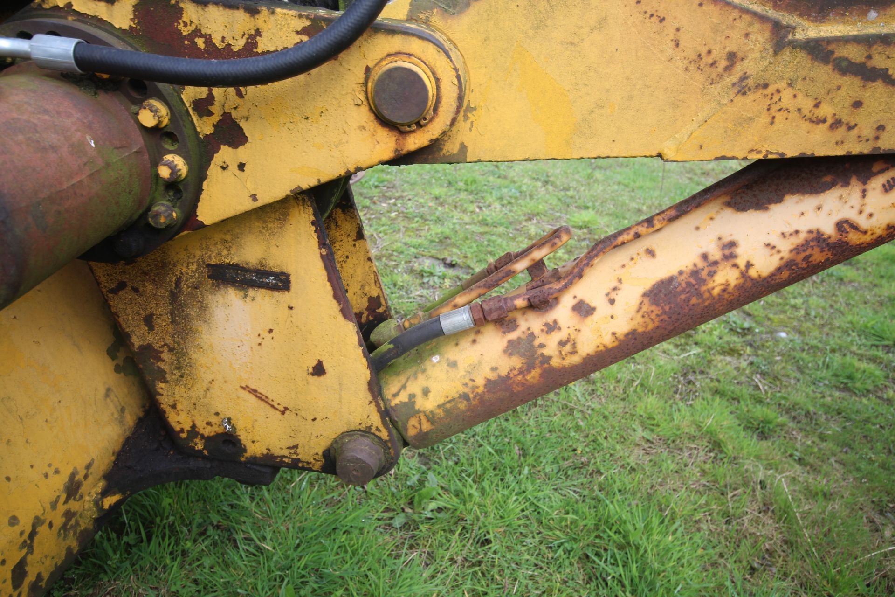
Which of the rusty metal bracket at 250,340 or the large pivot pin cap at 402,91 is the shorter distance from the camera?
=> the large pivot pin cap
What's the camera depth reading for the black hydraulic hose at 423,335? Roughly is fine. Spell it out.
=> eight hundred eighty-seven millimetres
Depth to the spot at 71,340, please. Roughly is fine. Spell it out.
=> eight hundred fifty-one millimetres
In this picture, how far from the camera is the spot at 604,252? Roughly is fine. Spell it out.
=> eight hundred seventy millimetres
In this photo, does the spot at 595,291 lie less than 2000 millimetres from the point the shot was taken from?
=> yep
